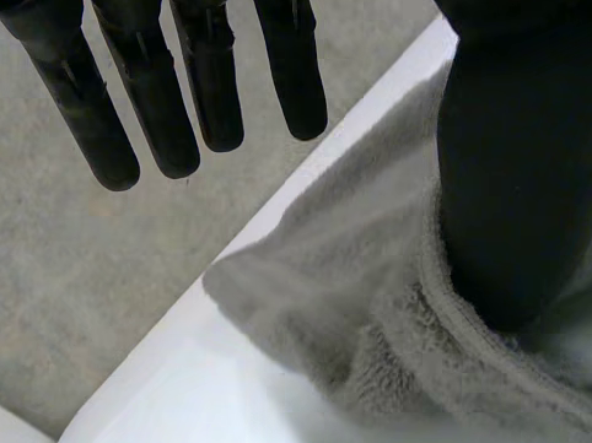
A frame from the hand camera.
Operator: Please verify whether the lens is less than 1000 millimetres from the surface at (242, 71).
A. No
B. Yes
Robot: B. Yes
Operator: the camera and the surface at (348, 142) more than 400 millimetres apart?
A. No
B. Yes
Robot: B. Yes
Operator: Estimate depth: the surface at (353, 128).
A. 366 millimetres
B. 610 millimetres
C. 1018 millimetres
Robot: B. 610 millimetres
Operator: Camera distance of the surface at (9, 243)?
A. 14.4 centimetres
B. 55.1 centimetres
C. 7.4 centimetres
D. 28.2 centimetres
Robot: B. 55.1 centimetres
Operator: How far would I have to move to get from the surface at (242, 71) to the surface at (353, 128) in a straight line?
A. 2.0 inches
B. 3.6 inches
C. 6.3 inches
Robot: C. 6.3 inches
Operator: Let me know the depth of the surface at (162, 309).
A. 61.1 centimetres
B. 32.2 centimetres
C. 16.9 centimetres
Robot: A. 61.1 centimetres
